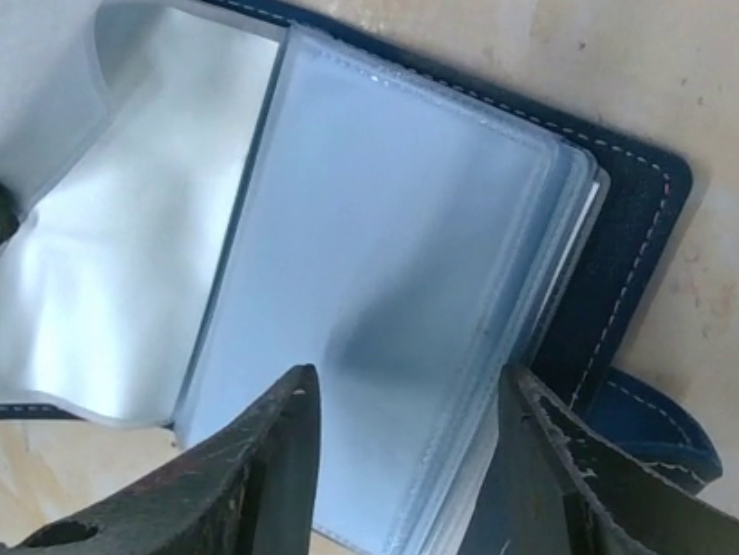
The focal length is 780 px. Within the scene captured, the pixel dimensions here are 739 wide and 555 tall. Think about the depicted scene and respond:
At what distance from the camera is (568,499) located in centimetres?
8.3

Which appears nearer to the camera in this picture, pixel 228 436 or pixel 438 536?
pixel 228 436

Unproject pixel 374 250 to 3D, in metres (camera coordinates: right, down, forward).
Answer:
(0.001, -0.005, 0.151)

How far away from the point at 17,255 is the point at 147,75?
1.82 inches

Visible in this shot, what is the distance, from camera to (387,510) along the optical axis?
0.16 meters

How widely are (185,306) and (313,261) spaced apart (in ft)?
0.11

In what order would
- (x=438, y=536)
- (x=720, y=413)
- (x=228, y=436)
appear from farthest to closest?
(x=438, y=536)
(x=720, y=413)
(x=228, y=436)

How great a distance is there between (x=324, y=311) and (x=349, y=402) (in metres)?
0.02

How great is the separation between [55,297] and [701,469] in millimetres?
134

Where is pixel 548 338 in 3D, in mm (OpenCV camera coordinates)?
(34, 12, 147)

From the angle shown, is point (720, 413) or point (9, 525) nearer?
point (720, 413)

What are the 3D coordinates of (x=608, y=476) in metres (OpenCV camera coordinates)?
(0.028, 0.023, 0.090)

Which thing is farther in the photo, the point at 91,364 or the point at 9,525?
the point at 9,525

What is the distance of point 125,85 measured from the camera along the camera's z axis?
15.4cm

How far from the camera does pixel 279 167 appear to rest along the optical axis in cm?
15.6

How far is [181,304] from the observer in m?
0.17

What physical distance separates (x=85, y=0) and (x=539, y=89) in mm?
85

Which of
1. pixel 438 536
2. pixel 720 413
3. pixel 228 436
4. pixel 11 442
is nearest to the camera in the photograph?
pixel 228 436

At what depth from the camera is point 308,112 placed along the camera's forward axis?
15.1 centimetres

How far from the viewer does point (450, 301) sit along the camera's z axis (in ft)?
0.48

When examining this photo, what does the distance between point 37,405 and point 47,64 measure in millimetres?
83

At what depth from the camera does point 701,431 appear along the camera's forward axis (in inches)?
5.56

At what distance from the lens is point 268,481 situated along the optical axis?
9.3cm
